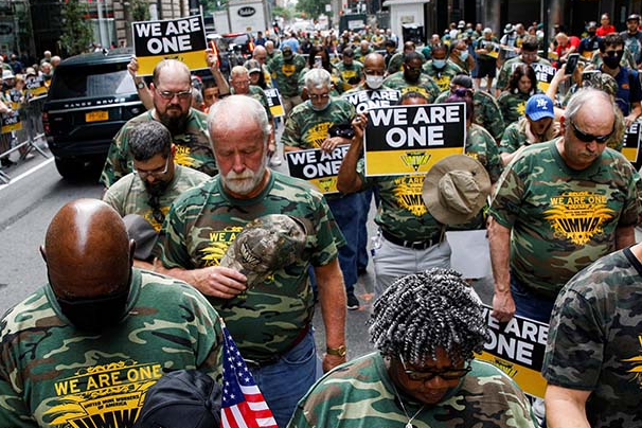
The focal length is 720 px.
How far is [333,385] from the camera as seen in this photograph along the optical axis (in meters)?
2.30

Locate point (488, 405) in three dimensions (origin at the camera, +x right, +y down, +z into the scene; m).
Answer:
(0.51, 0.59, 2.25)

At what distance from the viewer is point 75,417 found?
6.99ft

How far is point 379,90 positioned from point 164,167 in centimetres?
422

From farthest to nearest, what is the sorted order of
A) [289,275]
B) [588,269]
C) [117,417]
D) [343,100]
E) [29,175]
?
[29,175]
[343,100]
[289,275]
[588,269]
[117,417]

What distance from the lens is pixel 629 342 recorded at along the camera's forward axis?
251 centimetres

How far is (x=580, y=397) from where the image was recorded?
2.55m

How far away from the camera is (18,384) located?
215 cm

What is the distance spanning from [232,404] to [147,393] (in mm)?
600

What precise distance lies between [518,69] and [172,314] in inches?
282

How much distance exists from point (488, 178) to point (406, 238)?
2.64 feet

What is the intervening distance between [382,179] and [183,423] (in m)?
4.31

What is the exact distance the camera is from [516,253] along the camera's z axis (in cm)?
437

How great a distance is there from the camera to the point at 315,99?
6934 mm

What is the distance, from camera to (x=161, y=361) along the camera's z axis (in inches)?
86.3

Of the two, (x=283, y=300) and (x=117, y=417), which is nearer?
(x=117, y=417)

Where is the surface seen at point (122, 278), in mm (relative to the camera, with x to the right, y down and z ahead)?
(-585, 189, 2088)

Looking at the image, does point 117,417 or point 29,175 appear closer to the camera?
point 117,417

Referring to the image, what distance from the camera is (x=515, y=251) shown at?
439 centimetres

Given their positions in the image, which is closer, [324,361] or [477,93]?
[324,361]

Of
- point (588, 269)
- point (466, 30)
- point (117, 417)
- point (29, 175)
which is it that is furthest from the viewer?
point (466, 30)

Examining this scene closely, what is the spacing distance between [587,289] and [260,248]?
1363 mm

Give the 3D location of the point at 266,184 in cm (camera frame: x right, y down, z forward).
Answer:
(-27, -14, 353)
